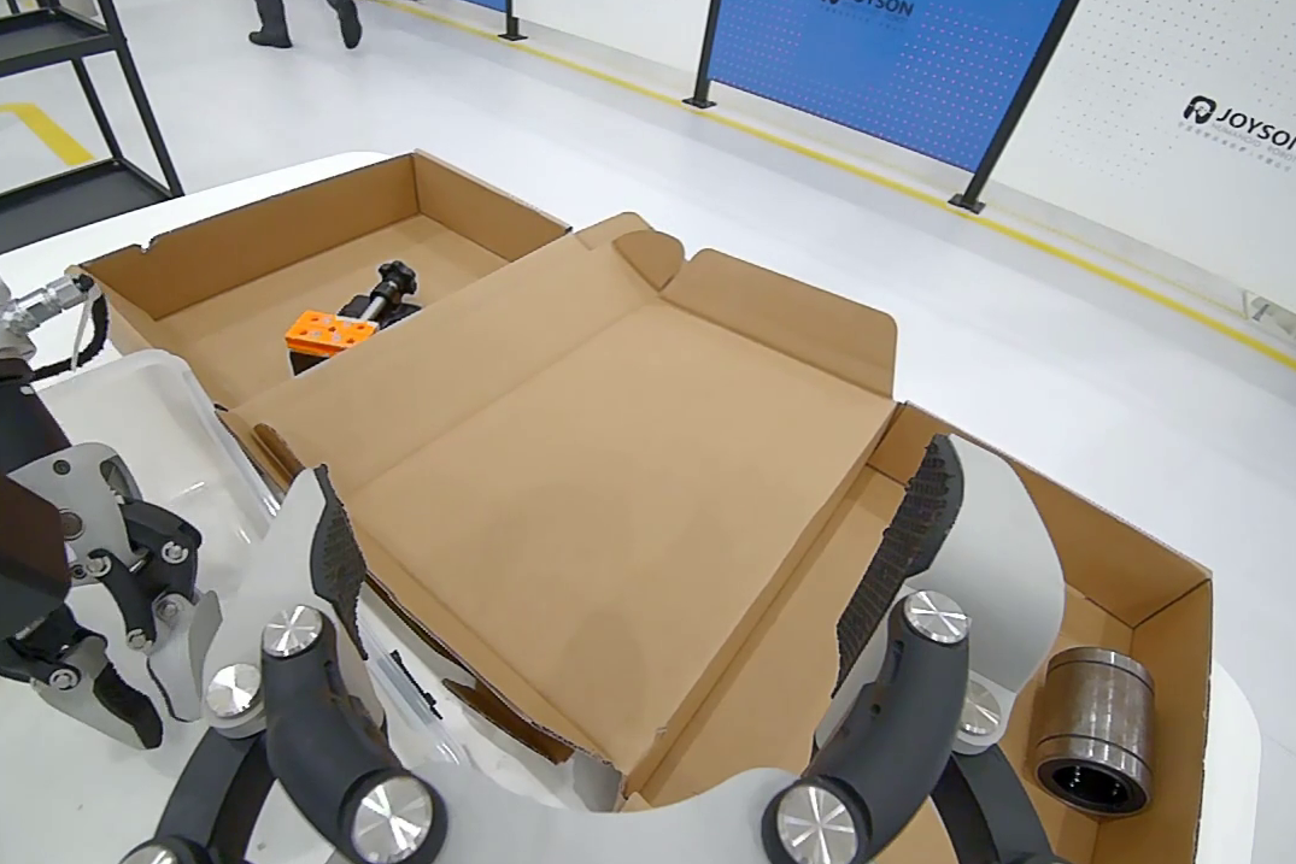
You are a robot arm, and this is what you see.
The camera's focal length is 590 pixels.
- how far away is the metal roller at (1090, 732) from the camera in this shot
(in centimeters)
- Roughly 27.2 cm.
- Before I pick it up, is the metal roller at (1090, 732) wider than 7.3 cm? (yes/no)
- no
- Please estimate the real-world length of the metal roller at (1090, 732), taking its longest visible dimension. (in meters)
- It's 0.083 m long.
